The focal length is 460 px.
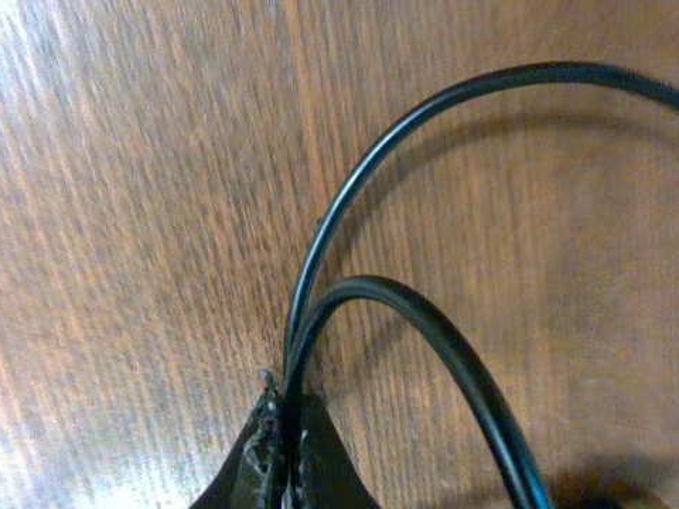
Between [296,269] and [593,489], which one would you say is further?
[593,489]

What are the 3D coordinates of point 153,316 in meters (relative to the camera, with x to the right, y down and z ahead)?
(-0.040, 0.013, 0.095)

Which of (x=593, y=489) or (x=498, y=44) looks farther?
(x=593, y=489)

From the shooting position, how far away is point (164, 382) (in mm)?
98

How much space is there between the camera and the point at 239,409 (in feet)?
0.335

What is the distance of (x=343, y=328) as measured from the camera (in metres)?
0.102

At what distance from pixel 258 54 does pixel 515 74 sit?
5.1 cm

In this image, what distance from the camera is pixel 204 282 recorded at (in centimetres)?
9.6

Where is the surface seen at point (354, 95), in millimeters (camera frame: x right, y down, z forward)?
(3, -33, 95)

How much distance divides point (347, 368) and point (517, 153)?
6.0 cm

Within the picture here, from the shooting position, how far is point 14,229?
87mm

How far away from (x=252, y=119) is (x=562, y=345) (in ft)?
0.291

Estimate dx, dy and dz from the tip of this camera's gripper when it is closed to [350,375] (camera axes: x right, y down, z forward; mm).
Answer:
(12, -6, 10)

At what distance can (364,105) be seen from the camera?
0.096m

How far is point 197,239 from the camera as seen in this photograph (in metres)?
0.094

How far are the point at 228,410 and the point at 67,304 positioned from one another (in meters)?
0.042

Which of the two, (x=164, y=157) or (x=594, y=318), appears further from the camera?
(x=594, y=318)

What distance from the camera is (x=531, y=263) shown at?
4.29 inches

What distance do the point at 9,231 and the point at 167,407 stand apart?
50 mm

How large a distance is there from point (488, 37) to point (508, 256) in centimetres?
4.7

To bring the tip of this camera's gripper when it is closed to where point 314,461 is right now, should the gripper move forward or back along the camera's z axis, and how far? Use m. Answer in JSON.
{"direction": "back", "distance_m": 0.029}

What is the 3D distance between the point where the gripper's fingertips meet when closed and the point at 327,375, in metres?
0.013

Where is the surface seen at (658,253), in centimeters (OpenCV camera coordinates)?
(7.5, 0.0, 11.4)

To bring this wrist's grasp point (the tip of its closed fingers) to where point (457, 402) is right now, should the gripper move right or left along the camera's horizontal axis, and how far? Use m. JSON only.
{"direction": "right", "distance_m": 0.037}

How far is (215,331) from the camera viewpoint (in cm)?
9.8
